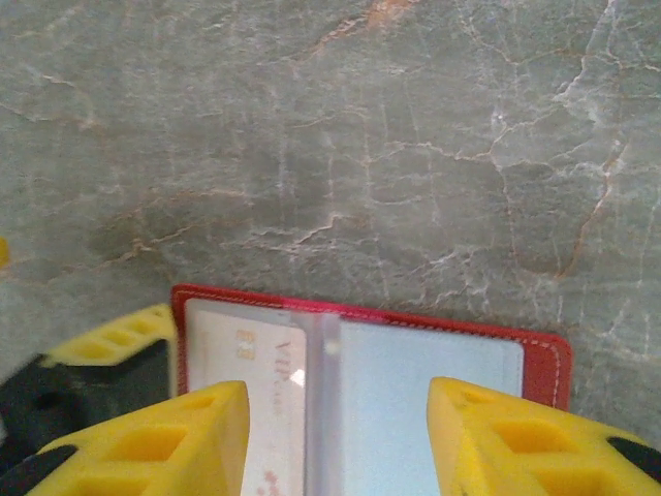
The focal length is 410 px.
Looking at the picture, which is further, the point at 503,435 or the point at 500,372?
the point at 500,372

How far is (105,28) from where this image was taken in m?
0.19

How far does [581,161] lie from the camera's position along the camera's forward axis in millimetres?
115

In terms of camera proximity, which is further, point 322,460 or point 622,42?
point 322,460

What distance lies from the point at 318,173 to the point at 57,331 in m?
0.19

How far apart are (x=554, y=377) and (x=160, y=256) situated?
168 mm

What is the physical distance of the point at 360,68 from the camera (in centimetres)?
13.9

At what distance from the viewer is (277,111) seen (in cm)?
15.5

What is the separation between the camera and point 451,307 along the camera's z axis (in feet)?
0.45

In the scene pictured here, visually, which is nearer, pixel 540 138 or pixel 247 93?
pixel 540 138

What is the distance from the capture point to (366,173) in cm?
14.3

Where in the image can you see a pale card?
(248, 382)

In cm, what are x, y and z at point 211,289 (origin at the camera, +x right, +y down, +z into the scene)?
(-5.4, 2.0, 17.7)

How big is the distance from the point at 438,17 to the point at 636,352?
0.12 m

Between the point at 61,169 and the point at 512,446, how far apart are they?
0.24 m

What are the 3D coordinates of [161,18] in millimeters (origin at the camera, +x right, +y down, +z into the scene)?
(-75, -98, 173)

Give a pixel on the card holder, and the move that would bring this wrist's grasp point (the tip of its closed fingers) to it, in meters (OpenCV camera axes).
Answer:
(413, 351), offset (0.027, 0.002, 0.046)

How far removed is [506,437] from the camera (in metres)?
0.07

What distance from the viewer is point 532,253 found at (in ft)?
0.41
